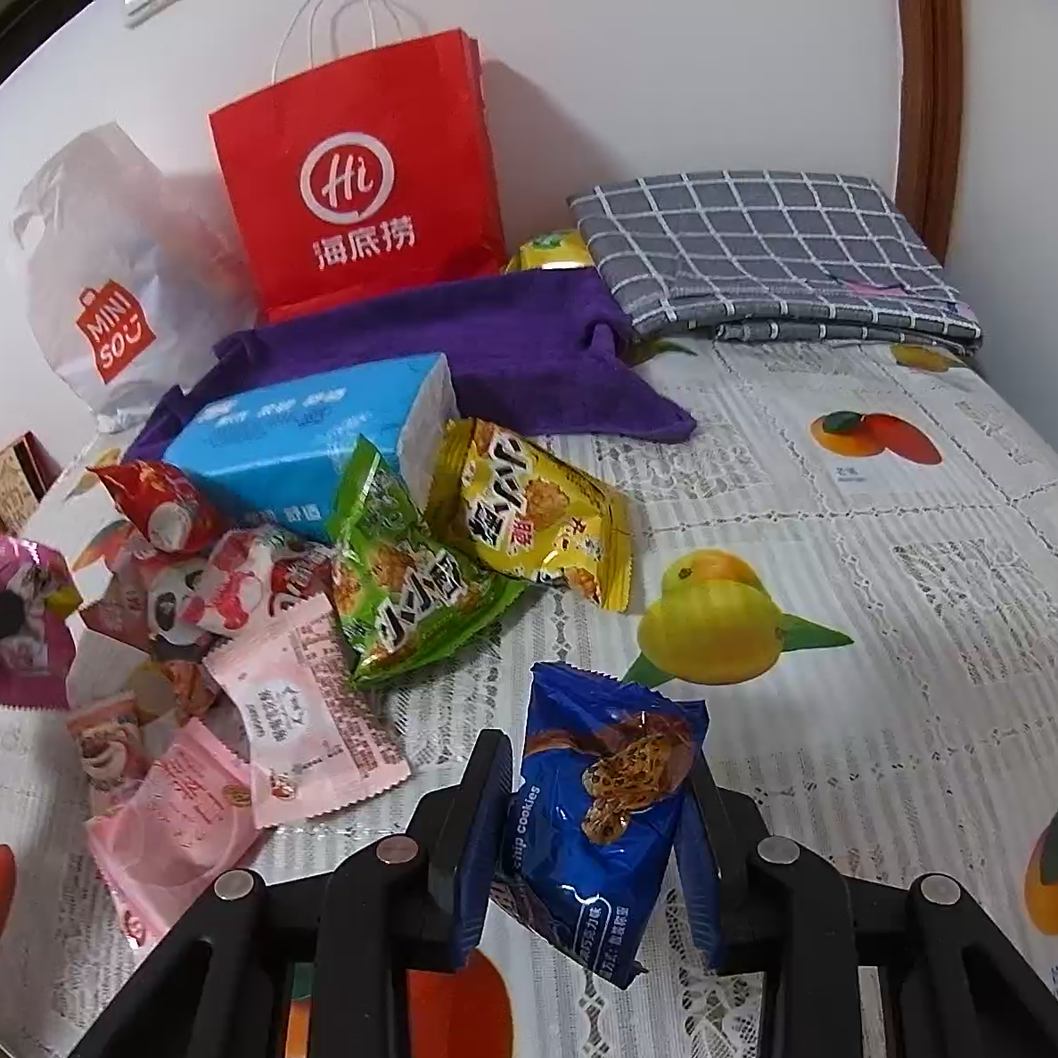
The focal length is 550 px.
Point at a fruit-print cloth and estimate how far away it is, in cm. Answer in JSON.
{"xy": [1020, 658], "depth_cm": 16.9}
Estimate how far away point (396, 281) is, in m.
0.396
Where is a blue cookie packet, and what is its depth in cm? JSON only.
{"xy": [594, 815], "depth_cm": 9.3}
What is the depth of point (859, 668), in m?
0.176
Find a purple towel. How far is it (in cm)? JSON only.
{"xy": [534, 343], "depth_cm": 35.6}
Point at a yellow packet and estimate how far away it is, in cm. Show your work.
Position in the image: (504, 500)
Endpoints: (436, 464), (631, 571)
Size in the image = √((631 − 436)² + (571 − 464)²) = 222 px
Real size ≈ 8.3 cm
Distance = focal length × real size ÷ size in the image = 550 × 8.3 ÷ 222 = 20.6 cm
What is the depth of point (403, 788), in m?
0.159
